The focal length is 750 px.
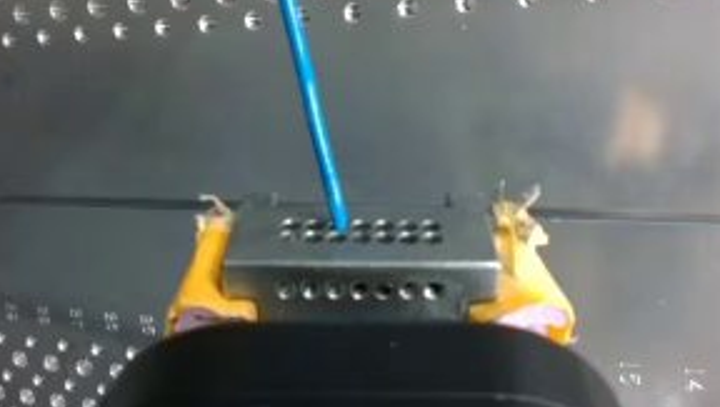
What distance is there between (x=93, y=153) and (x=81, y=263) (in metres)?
0.054

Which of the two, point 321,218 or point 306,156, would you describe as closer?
point 321,218

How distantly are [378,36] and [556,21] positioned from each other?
5.9cm

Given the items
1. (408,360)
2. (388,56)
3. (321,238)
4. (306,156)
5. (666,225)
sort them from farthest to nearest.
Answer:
(306,156) → (388,56) → (666,225) → (321,238) → (408,360)

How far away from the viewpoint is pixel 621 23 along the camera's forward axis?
226 mm

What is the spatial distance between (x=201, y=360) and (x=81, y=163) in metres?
0.264

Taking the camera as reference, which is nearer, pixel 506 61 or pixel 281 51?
pixel 506 61

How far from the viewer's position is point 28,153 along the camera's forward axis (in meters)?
0.332

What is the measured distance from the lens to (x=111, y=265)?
0.331m

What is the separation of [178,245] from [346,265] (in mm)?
212

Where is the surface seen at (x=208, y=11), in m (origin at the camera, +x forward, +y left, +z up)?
(0.279, 0.056, 0.072)

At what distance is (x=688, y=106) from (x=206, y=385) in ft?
0.631

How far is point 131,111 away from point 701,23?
0.211 m

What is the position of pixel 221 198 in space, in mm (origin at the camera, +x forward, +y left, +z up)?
(299, 56, 2)

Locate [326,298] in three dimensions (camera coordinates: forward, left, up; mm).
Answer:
(118, 5, -15)

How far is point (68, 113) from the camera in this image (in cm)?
31.8

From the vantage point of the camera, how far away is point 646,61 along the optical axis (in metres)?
0.226

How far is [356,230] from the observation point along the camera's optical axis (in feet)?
0.403

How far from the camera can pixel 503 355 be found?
0.081 metres

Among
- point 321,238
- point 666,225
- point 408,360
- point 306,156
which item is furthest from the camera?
point 306,156

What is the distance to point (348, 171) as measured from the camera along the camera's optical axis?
0.274m

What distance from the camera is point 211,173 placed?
0.977ft
